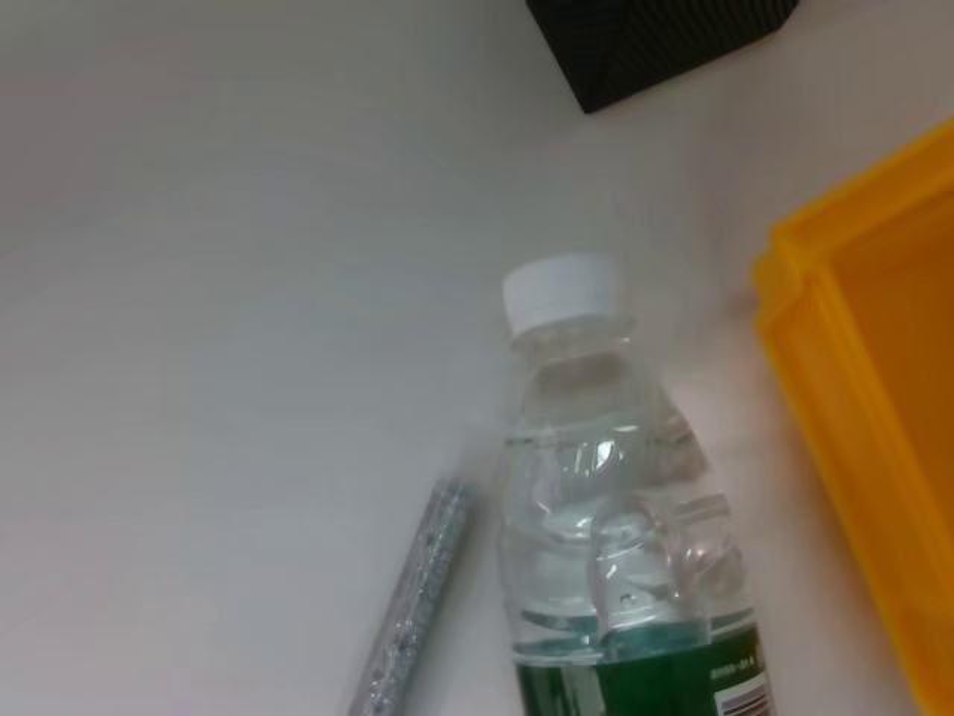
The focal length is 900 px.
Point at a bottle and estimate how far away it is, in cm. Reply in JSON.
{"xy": [626, 522], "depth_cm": 22.1}
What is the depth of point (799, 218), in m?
0.208
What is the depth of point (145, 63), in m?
0.276
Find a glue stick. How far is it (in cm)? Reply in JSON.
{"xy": [425, 589], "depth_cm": 24.3}
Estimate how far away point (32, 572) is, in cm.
24.6
